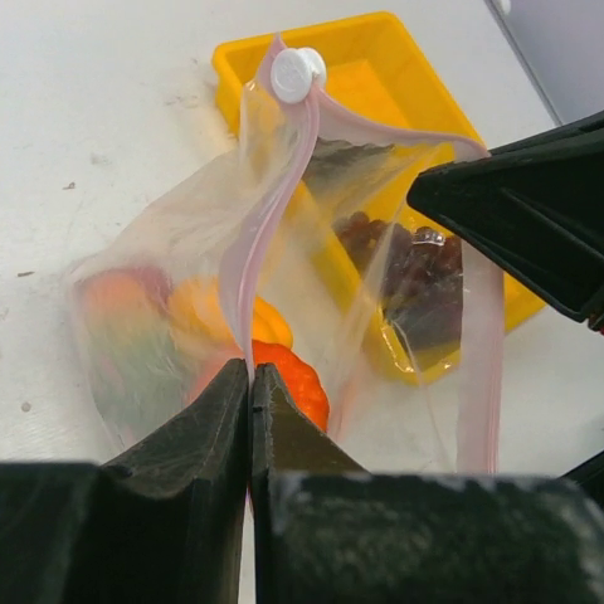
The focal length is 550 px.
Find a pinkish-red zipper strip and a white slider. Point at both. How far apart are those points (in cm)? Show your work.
Pinkish-red zipper strip: pixel (244, 271), depth ≈ 14.7 cm
White slider: pixel (297, 73), depth ≈ 16.1 cm
Gap in the image plane ≈ 6.1 cm
Depth gap = 16.1 − 14.7 = 1.4 cm
Straight-line distance = √(gap in the image plane² + depth gap²) = √(6.1² + 1.4²) = 6.3 cm
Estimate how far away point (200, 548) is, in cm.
6.2
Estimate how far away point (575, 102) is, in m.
0.787
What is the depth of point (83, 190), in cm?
49.0
